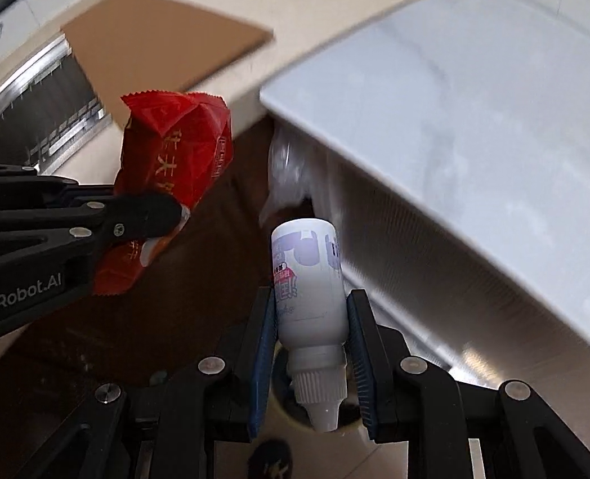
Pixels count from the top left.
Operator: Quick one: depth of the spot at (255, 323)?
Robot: The spot at (255, 323) sits about 92 millimetres away.
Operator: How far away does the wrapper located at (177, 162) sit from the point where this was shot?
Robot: It's roughly 146 millimetres from the lens.
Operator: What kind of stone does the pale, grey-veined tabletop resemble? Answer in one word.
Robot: Marble
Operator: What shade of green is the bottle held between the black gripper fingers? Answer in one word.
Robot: White
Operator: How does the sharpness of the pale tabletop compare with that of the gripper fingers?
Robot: The tabletop looks softer and blurrier than the gripper fingers.
